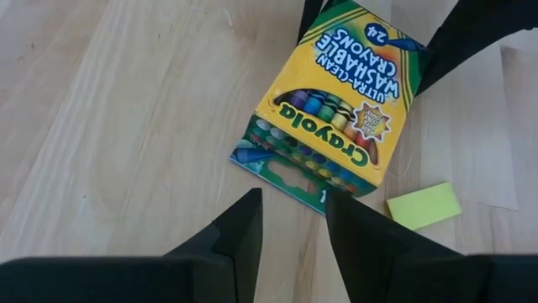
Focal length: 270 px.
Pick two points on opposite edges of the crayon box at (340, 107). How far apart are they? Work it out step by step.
Real span ≈ 11.5 cm
Opposite edges: (290, 194), (389, 25)
Span in pixels = √((389 - 290)² + (194 - 25)²) = 196 px
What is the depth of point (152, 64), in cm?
15.8
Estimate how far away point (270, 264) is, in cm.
13.8
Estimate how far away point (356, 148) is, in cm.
13.6
